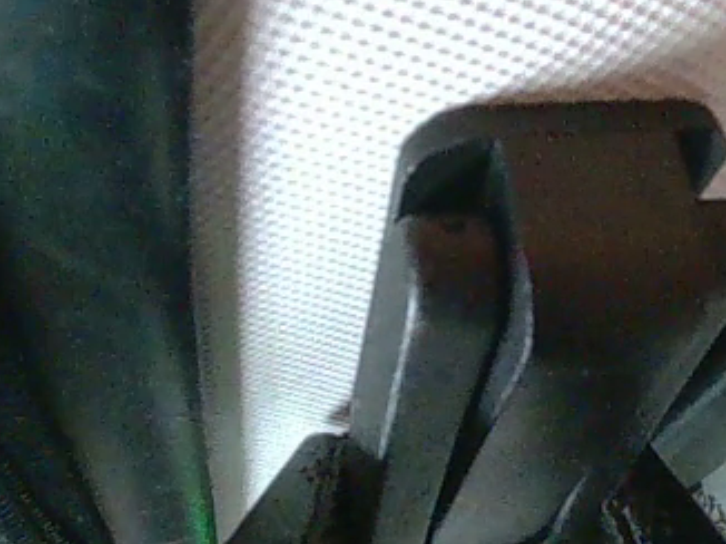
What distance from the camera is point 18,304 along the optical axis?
0.255 ft

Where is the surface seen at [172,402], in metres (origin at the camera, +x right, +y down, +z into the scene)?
(-0.019, 0.013, 0.093)

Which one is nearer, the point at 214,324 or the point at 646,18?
the point at 646,18

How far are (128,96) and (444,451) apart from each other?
3.8 centimetres

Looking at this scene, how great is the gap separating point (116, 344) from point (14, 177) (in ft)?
0.073

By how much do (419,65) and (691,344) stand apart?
0.028 meters

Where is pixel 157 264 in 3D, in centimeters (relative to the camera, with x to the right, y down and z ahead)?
(-1.7, -0.1, 7.5)

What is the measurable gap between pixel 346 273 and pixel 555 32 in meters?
0.028

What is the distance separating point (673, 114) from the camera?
0.208ft

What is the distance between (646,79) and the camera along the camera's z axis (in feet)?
0.206

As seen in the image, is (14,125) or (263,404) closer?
(14,125)

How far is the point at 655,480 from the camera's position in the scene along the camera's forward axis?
0.079m

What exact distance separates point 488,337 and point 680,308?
1.4 centimetres

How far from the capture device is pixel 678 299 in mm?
59

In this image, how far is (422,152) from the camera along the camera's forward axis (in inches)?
2.48

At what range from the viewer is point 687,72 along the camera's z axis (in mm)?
63

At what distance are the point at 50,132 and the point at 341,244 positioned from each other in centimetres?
2.4

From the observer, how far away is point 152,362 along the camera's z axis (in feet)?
0.283

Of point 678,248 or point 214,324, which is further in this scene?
point 214,324

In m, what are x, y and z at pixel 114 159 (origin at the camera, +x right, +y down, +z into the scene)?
(-0.018, -0.008, 0.065)

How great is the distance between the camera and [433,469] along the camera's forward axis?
7.5cm
